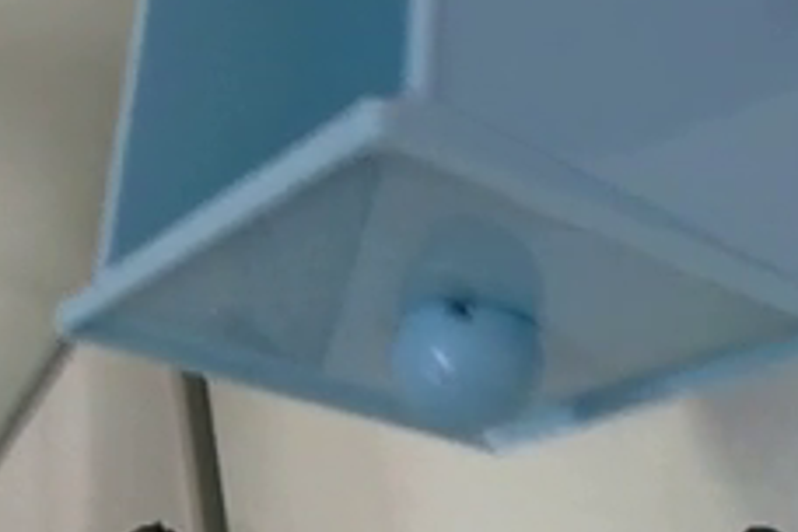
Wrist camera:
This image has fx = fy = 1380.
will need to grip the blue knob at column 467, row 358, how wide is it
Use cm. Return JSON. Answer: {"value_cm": 1.8}
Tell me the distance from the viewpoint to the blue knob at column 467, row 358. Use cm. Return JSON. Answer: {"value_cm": 16.7}
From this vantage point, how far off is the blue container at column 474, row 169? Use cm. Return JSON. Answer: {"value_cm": 13.8}
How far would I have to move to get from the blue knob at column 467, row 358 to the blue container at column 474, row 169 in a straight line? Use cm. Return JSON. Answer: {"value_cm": 3.4}
